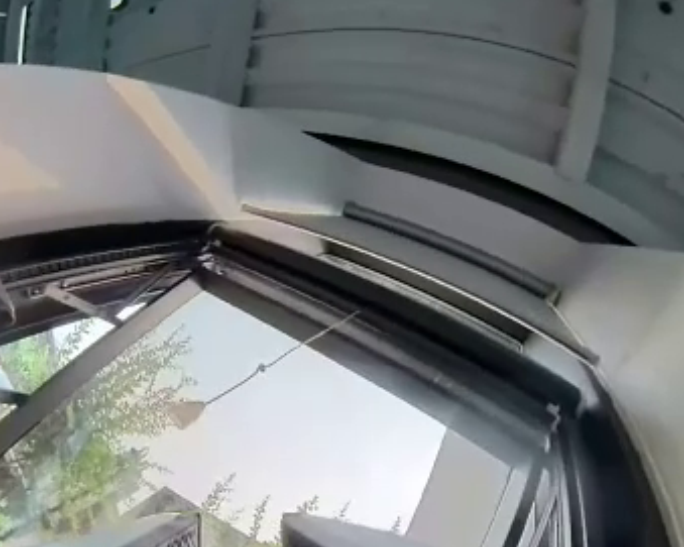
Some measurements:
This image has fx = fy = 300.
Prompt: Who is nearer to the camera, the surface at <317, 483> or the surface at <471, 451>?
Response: the surface at <317, 483>

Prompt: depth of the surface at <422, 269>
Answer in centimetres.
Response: 57.2 cm

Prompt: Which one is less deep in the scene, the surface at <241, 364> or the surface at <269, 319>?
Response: the surface at <241, 364>

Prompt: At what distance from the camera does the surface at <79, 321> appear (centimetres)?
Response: 38.4 cm

